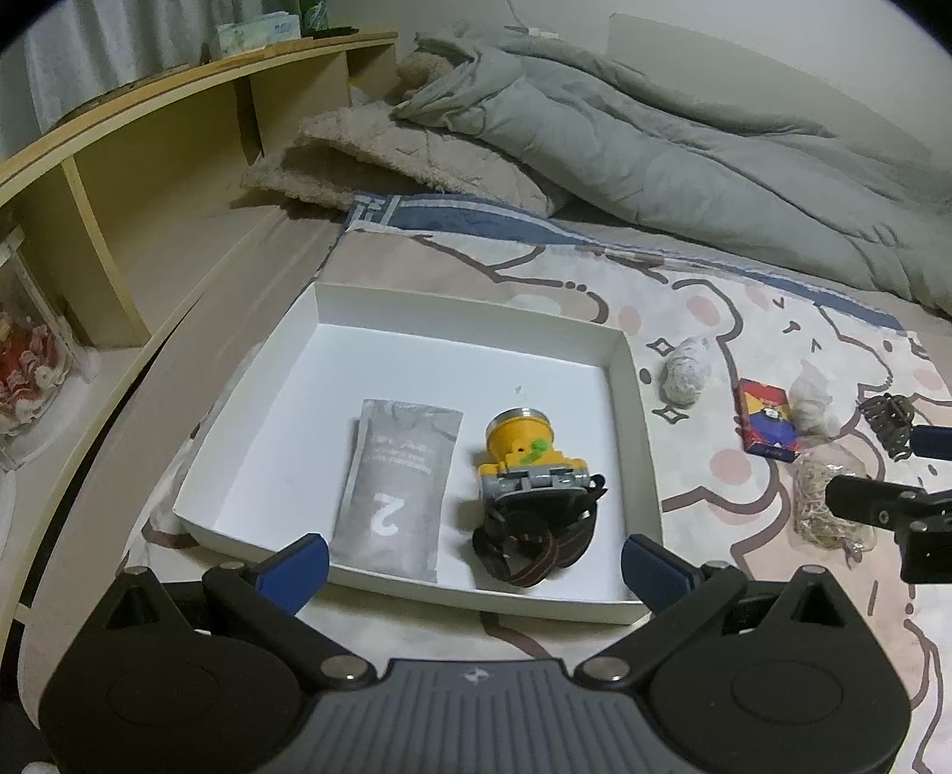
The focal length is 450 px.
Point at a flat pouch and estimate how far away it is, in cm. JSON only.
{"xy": [395, 485], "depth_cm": 29.4}
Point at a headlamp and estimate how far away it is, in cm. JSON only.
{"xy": [526, 458], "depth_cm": 27.9}
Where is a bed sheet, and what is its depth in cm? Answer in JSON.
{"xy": [714, 309], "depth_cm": 43.8}
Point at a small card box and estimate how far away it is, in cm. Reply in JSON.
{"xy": [767, 420], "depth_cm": 33.4}
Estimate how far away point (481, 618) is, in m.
0.276
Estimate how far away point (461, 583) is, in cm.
28.4
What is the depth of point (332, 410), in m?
0.352
